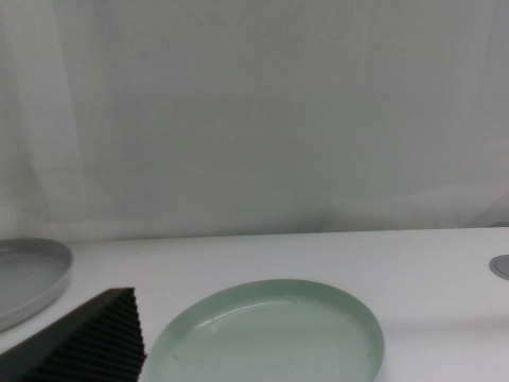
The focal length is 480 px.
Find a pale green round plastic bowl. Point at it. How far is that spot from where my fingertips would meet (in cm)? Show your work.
Where the fingertips would meet: pixel (349, 317), depth ~ 11.9 cm
Pale green round plastic bowl: pixel (283, 330), depth ~ 42.7 cm
Forward = object depth - fingertip depth = 42.7 - 11.9 = 30.8 cm
Right of the fingertips ~ -4.1 cm
Down from the fingertips ~ 9.3 cm
Total distance = sqrt(forward**2 + right**2 + down**2) = sqrt(30.8**2 + (-4.1)**2 + 9.3**2) = 32.4 cm
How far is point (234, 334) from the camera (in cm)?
42.3
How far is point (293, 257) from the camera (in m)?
0.555
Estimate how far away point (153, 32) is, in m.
0.523
